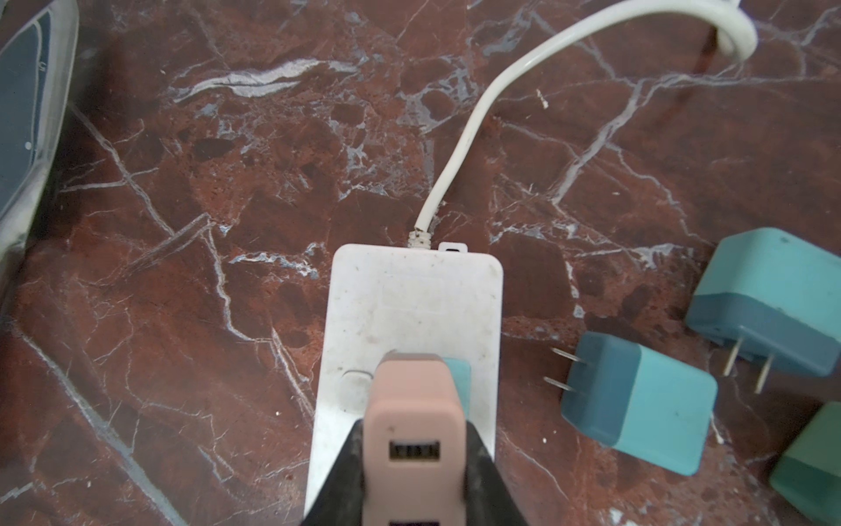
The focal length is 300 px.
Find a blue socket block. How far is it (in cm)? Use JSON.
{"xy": [641, 400], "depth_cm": 12.0}
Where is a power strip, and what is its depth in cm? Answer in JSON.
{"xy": [413, 300], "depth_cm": 12.7}
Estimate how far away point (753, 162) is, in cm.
15.3
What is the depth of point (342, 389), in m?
0.126
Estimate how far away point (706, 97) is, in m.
0.160
